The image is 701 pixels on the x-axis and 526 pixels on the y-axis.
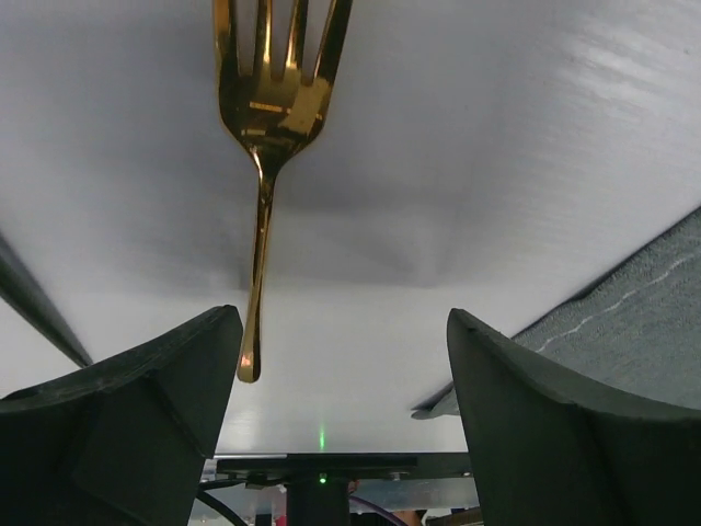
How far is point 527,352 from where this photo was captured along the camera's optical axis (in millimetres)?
101

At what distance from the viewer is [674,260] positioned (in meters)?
0.155

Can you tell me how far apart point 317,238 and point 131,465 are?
0.078 meters

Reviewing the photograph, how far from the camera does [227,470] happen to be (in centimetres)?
40.1

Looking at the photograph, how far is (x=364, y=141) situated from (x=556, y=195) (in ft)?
0.200

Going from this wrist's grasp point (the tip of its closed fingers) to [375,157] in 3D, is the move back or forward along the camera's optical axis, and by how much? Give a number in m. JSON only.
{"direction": "back", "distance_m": 0.040}

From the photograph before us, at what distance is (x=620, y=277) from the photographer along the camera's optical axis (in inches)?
6.34

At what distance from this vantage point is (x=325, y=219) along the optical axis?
128 millimetres

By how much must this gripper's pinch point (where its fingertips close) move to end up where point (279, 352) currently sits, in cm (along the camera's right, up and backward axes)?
(-3.1, -2.4, -5.5)

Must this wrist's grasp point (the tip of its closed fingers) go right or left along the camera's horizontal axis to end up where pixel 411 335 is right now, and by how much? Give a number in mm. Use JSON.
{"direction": "right", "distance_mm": 30}

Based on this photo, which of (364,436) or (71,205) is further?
(364,436)

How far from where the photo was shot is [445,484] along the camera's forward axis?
0.581 metres

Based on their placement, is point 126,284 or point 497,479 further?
point 126,284

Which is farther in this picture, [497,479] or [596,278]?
[596,278]

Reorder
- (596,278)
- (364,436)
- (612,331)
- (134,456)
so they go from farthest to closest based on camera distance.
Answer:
(364,436)
(612,331)
(596,278)
(134,456)

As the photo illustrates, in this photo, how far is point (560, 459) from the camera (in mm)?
65

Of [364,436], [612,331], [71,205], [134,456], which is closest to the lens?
[134,456]

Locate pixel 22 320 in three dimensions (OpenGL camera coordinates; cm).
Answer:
(-12.9, -2.1, -16.4)

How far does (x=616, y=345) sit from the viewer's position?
0.725ft

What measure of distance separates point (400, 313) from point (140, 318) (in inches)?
4.12

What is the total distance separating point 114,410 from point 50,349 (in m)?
0.145

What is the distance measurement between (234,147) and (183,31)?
0.093ft

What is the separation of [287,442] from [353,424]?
6.9 cm

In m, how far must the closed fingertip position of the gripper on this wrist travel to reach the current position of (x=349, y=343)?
0.055

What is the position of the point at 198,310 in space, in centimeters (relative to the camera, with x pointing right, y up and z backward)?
(-6.1, -1.7, -16.7)

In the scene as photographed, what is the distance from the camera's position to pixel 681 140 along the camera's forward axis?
4.35 inches

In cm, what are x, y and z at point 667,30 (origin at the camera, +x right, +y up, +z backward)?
(6.3, 4.8, -8.6)
